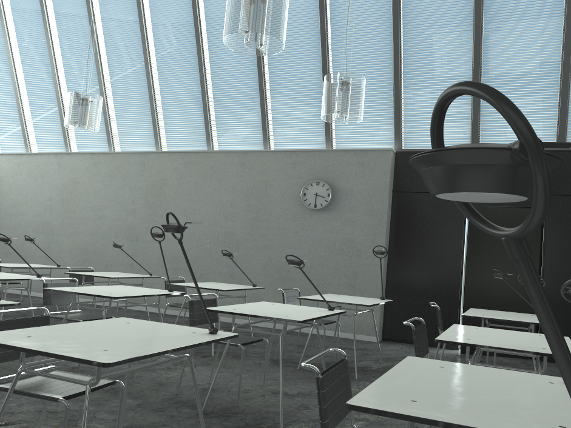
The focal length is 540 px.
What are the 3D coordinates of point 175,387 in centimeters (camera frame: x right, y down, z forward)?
(-82, 130, 401)

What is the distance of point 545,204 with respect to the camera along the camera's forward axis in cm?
39

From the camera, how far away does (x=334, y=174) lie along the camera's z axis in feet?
24.2

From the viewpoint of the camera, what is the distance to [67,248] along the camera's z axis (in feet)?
30.0

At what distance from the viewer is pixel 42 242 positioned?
30.8 feet

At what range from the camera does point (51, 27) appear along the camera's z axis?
9.22 m

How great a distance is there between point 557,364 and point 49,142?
10520 millimetres

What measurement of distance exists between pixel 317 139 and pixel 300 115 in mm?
426

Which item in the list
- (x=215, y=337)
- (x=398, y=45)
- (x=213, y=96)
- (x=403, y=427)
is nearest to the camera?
(x=215, y=337)

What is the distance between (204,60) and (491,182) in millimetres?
8197

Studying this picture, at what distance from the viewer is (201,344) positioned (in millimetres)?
2254

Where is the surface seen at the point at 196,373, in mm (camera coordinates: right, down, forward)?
(-743, 1336, 4518)

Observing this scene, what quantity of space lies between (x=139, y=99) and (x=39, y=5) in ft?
8.23

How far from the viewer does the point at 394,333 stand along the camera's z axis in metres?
7.04

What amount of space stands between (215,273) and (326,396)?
6311mm

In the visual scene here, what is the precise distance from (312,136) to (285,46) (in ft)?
4.30

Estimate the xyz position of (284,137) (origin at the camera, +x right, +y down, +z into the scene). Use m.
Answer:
(-0.02, -1.13, 7.92)

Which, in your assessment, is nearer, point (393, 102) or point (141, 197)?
point (393, 102)

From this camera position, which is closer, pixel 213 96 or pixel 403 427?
pixel 403 427

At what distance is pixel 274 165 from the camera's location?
25.5ft

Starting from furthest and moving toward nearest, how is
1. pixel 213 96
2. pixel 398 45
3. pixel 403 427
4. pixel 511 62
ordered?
pixel 213 96 > pixel 398 45 > pixel 511 62 > pixel 403 427

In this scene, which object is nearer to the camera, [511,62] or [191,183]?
[511,62]

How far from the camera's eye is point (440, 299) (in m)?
6.85
